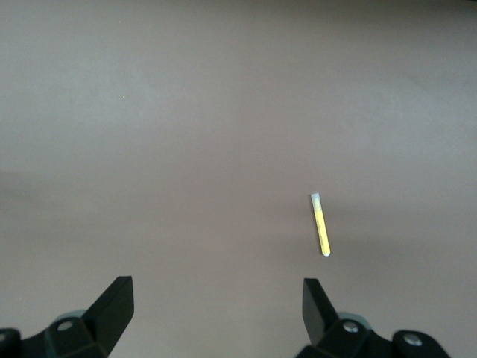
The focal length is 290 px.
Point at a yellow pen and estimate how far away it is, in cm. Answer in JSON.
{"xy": [315, 197], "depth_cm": 57.1}
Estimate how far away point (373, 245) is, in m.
0.590
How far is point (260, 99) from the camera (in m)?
0.545
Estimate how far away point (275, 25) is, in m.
0.527
